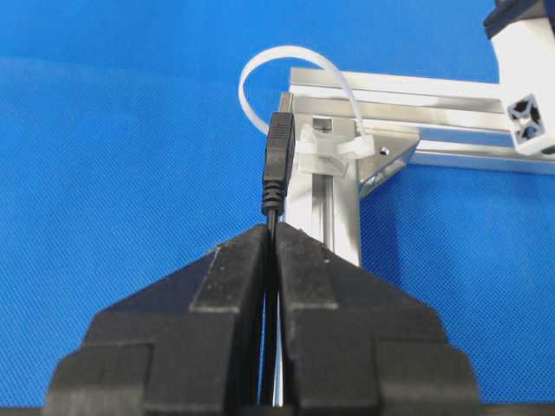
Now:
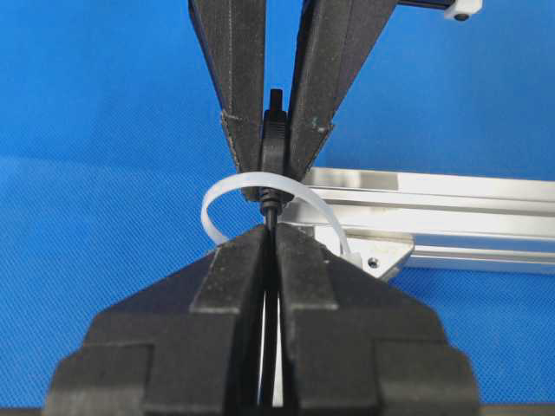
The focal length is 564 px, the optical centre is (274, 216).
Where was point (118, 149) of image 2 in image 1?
[155, 64]
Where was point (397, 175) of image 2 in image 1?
[407, 79]
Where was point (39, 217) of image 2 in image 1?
[86, 119]
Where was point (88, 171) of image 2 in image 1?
[129, 82]
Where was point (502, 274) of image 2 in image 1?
[497, 173]
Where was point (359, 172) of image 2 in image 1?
[373, 76]
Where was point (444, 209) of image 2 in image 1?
[447, 109]
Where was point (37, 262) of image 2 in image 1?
[86, 155]
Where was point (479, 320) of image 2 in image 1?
[475, 209]
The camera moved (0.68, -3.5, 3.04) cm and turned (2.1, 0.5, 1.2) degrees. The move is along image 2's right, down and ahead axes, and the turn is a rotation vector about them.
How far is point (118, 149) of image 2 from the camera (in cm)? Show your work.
In image 1: (155, 64)
Lens distortion: small
Without the rotation = (155, 64) rotated by (-2.1, -0.5, -1.2) degrees = (148, 88)
Disparity in y = 88 - 149 = -61 px
Pixels from centre = 88 - 216 = -128 px
Depth = (focal length * move down - pixels from centre * move ahead) / disparity = (564 * (-3.5) - (-128) * 3.04) / (-61) = (-1974 - (-389.12)) / (-61) = -1584.88 / (-61) = 26.0 cm
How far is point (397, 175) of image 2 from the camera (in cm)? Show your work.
In image 1: (407, 79)
Lens distortion: small
Without the rotation = (407, 79) rotated by (-2.1, -0.5, -1.2) degrees = (398, 98)
Disparity in y = 98 - 175 = -77 px
Pixels from centre = 98 - 216 = -118 px
Depth = (focal length * move down - pixels from centre * move ahead) / disparity = (564 * (-3.5) - (-118) * 3.04) / (-77) = (-1974 - (-358.72)) / (-77) = -1615.28 / (-77) = 21.0 cm
